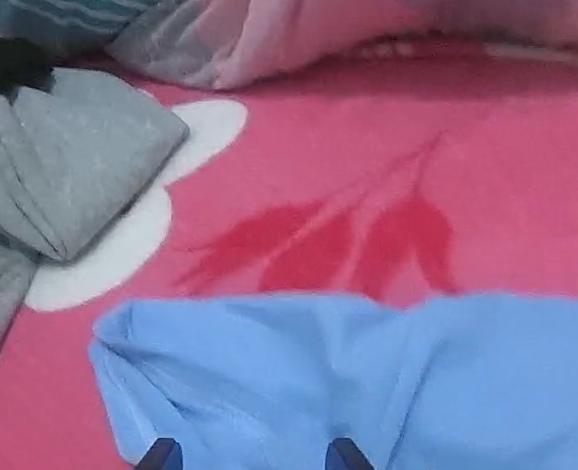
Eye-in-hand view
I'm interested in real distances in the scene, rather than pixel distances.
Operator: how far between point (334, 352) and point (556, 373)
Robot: ~7.4 cm
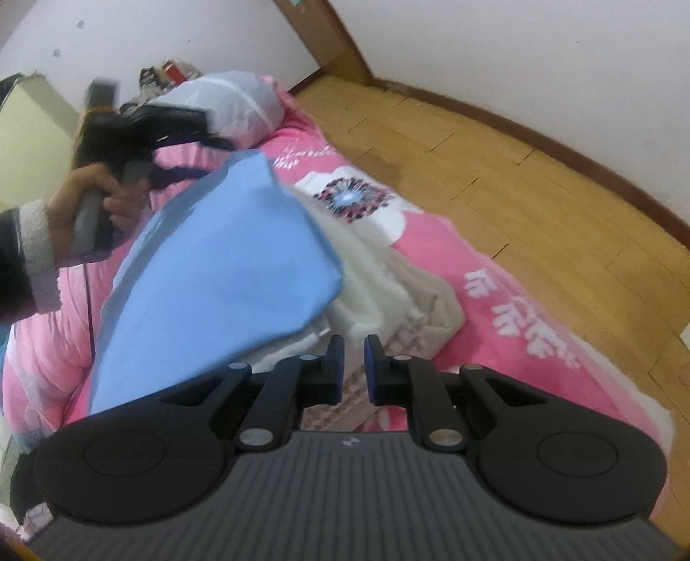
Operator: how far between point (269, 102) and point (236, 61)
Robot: ~187.3 cm
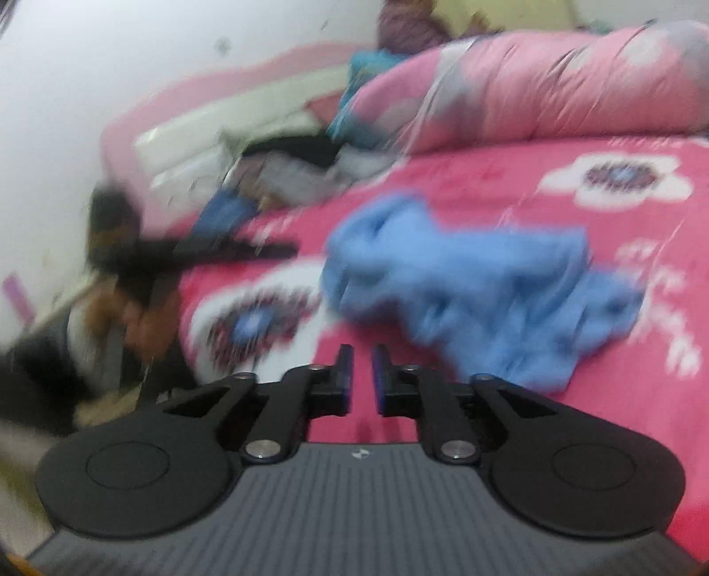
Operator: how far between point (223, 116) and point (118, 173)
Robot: ~49.8 cm
